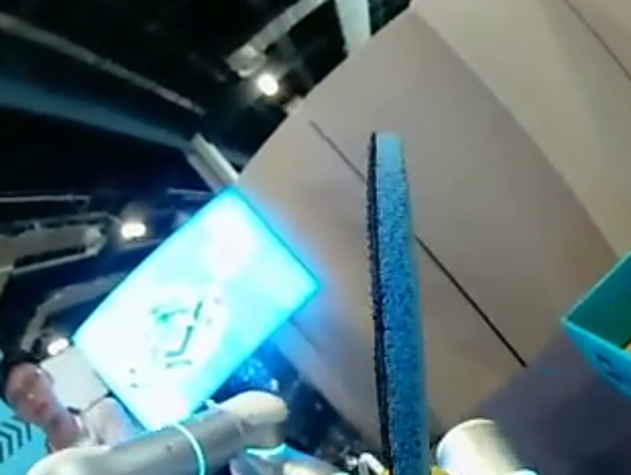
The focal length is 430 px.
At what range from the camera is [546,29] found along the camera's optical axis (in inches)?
65.19

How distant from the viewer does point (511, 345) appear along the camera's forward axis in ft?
5.99

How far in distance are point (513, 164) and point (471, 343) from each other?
0.87 metres

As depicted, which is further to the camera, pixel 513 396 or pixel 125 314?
pixel 125 314

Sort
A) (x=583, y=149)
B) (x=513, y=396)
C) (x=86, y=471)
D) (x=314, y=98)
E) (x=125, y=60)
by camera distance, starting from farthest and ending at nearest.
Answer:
(x=125, y=60) > (x=314, y=98) > (x=583, y=149) > (x=513, y=396) > (x=86, y=471)

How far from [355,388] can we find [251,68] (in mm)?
5249

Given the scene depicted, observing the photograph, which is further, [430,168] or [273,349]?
[273,349]

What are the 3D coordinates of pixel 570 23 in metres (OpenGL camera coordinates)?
(1.156, 1.132, -1.668)

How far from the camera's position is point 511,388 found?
2.724ft

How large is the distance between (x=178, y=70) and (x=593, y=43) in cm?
506.3

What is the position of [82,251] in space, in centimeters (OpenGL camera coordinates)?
(-344.2, -5.4, -563.7)

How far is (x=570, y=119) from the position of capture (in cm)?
160.6

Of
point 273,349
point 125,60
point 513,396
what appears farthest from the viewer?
point 125,60

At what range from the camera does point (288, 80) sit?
20.565ft

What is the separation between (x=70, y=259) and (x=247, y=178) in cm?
487.5

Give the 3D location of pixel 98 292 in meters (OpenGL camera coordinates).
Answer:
(-3.414, -0.683, -6.050)

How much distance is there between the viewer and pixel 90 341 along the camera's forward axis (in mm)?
1703

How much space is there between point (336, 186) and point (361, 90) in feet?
1.48

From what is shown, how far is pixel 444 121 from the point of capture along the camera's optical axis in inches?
67.89

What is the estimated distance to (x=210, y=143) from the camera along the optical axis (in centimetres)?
616.0

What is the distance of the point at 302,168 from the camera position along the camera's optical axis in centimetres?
201.6

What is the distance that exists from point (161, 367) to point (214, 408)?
49.07 inches
